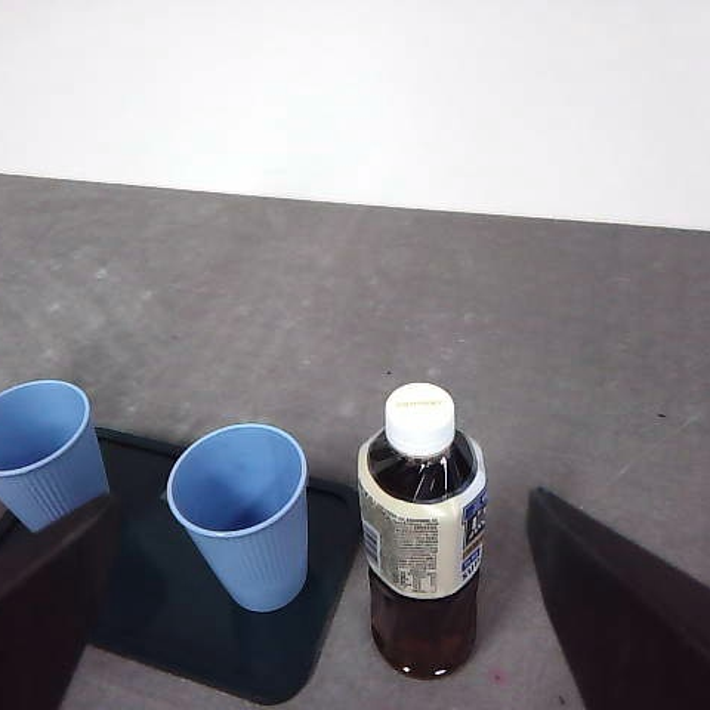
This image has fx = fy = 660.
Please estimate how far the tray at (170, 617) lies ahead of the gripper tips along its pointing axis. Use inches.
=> 9.7
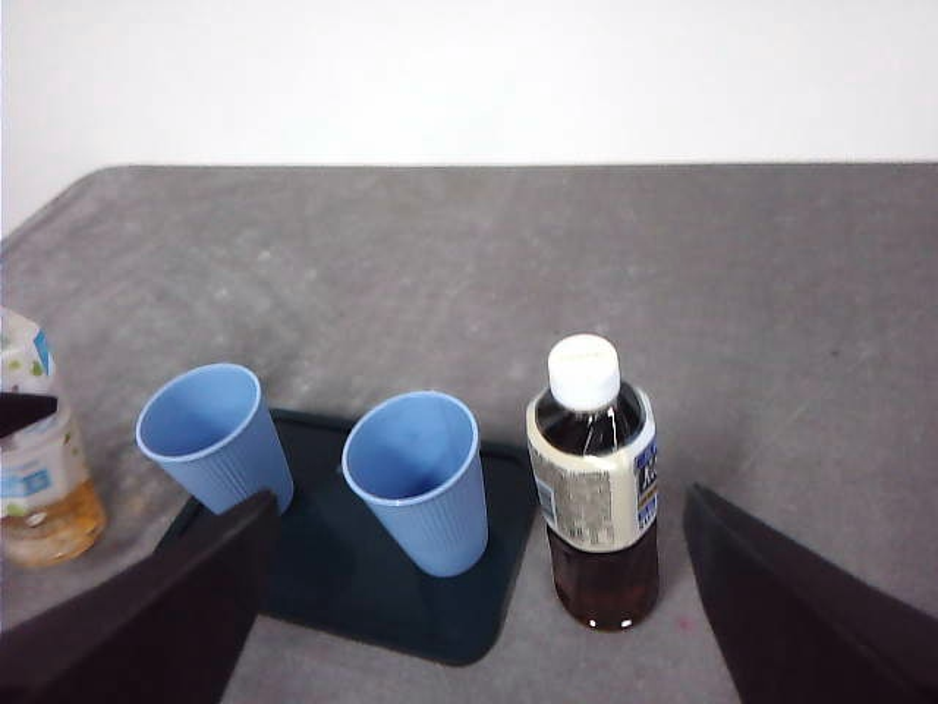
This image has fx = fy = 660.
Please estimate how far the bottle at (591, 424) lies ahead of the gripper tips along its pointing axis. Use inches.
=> 6.1
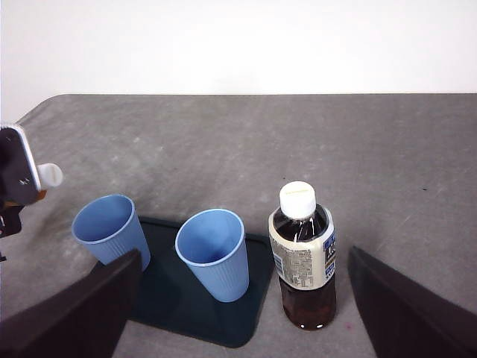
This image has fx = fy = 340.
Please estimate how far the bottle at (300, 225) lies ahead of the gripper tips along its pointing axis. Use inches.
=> 6.1
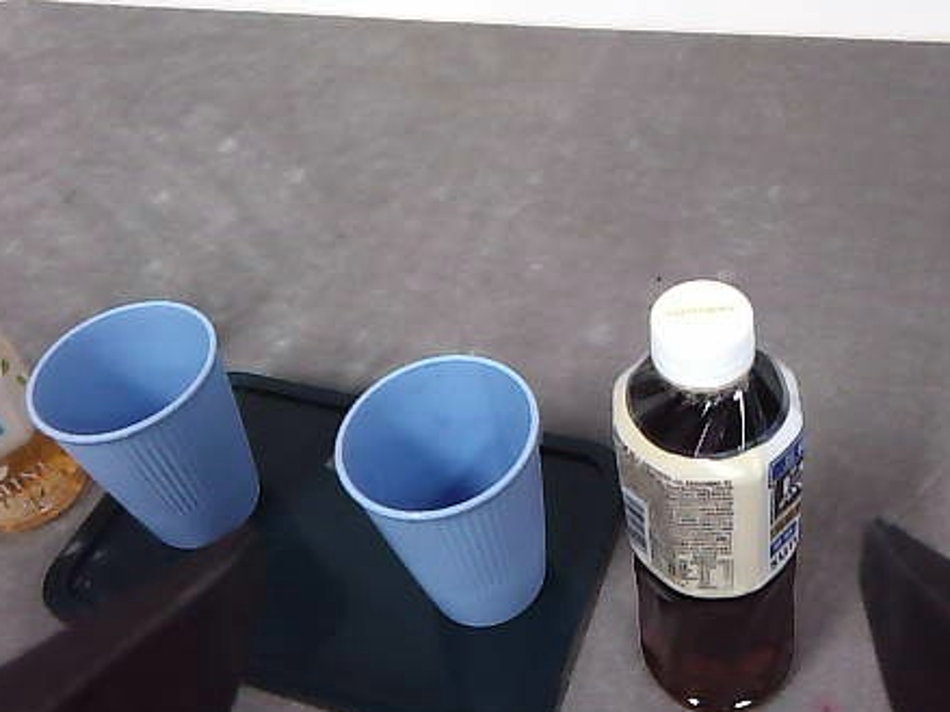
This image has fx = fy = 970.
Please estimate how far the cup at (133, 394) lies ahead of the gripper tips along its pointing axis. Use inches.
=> 13.0
